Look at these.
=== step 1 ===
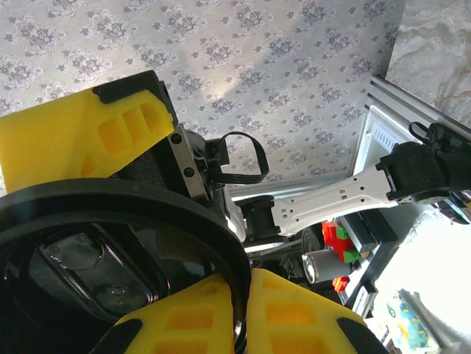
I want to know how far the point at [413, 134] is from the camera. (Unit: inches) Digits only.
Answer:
21.1
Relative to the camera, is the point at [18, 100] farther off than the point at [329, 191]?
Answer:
Yes
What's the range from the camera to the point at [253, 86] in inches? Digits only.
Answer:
25.0
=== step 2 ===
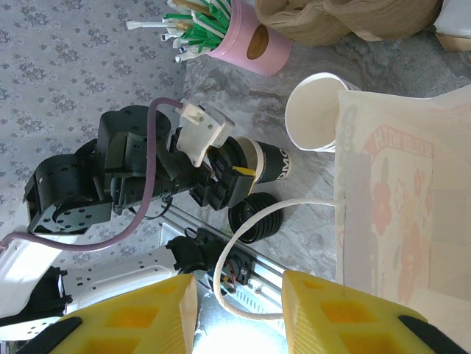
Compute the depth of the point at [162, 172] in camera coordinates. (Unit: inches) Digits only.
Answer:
13.8
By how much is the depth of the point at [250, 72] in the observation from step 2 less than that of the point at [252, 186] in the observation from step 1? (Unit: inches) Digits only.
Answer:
6.5
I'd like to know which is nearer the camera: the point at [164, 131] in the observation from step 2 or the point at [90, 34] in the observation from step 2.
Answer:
point at [164, 131] in the observation from step 2
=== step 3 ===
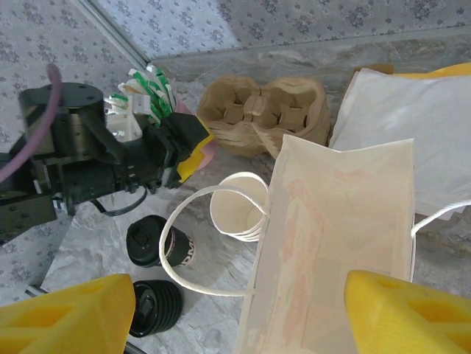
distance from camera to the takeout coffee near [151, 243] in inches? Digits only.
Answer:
18.5
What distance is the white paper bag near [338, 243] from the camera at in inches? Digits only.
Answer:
18.1
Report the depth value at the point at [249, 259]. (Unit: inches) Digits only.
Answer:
20.3
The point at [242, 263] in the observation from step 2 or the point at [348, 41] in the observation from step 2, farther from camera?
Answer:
point at [242, 263] in the observation from step 2
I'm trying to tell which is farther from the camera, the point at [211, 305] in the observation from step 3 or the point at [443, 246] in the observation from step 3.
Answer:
point at [211, 305] in the observation from step 3
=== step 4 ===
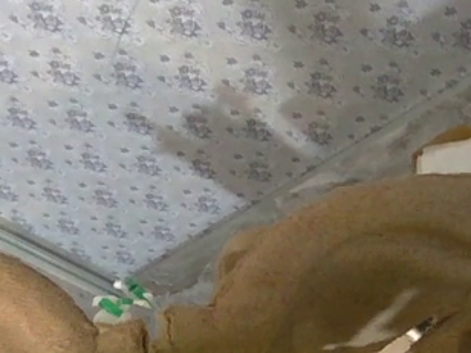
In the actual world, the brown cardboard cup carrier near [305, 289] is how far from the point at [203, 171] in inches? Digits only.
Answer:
33.5
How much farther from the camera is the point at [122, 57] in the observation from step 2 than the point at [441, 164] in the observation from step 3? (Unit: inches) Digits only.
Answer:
14.2
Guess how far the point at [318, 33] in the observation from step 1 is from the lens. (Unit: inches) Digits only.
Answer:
23.2
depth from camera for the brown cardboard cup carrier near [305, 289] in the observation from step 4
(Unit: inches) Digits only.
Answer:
3.6
